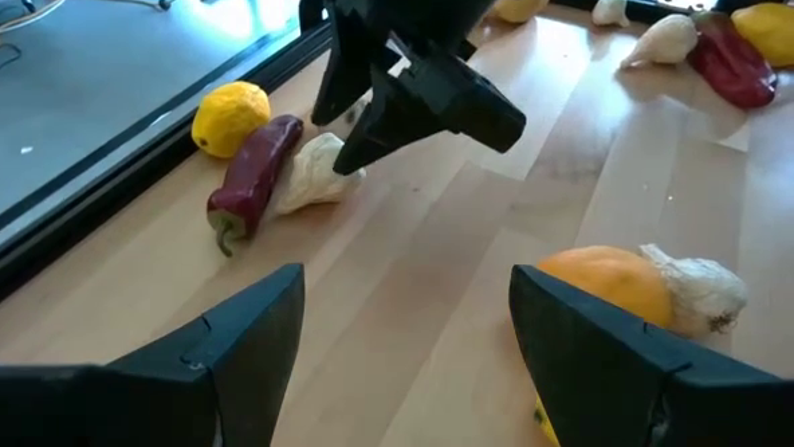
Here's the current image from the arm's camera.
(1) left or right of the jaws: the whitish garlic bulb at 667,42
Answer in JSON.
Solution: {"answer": "right"}
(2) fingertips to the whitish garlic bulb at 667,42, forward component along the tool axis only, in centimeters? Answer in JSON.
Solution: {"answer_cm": 34.3}
